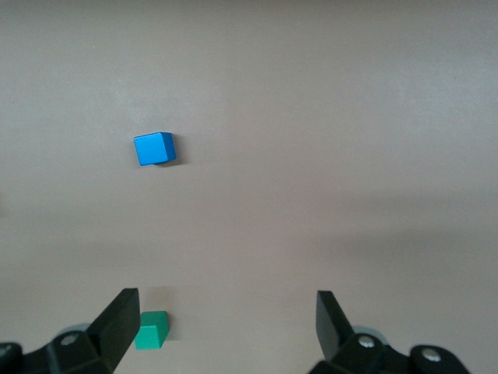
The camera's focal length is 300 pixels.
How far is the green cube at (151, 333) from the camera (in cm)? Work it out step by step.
True size ≈ 6.6 cm
Edges: (151, 312), (151, 349)
Apparent size = 349 - 312 = 37 px
Depth = focal length × true size / apparent size = 300 × 6.6 / 37 = 53.5 cm
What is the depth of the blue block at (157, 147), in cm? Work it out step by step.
True size ≈ 6.6 cm
Edges: (136, 153), (174, 144)
Apparent size = √((174 - 136)² + (153 - 144)²) = 39 px
Depth = focal length × true size / apparent size = 300 × 6.6 / 39 = 50.8 cm
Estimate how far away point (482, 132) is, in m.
0.51
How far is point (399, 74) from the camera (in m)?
0.50
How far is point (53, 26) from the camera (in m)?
0.52
